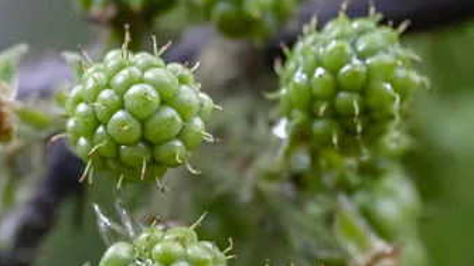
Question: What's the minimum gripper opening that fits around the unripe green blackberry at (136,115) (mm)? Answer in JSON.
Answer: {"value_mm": 12}

